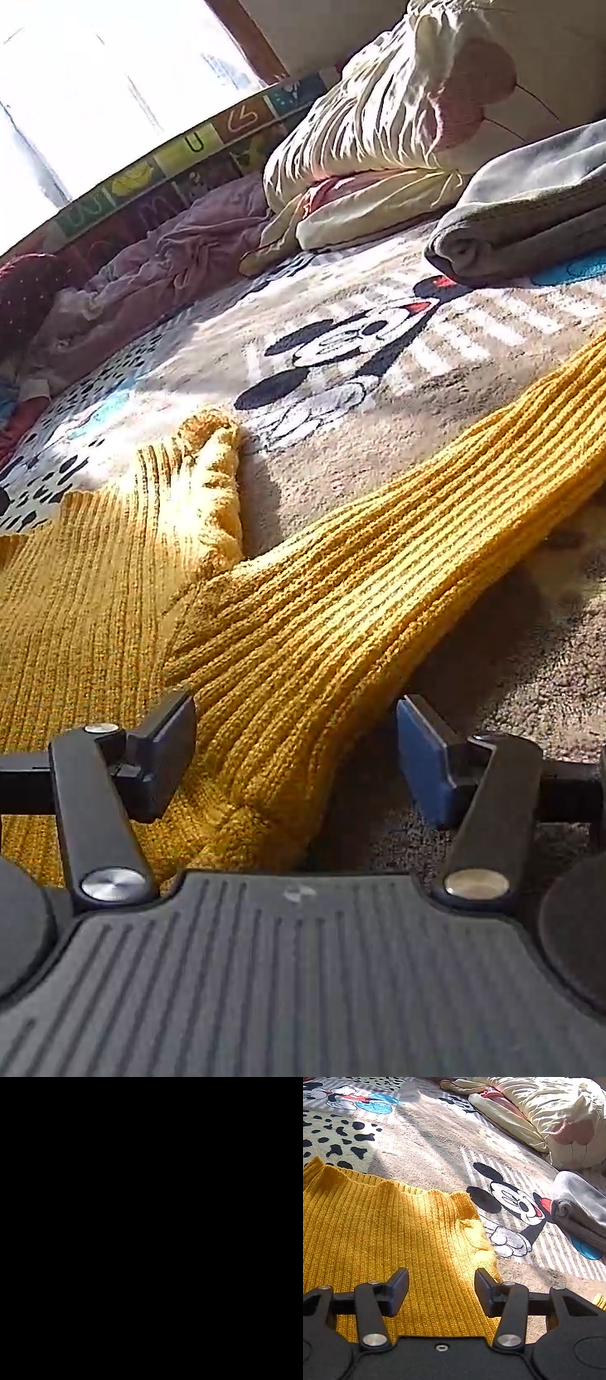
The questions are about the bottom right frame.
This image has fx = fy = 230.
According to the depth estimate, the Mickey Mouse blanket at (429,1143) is 17.6 inches from the camera.
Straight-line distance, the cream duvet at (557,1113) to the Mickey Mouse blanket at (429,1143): 19.6 inches.
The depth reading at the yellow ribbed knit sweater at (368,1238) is 8.9 inches.
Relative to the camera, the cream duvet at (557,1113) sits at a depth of 25.4 inches.
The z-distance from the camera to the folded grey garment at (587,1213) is 17.2 inches.
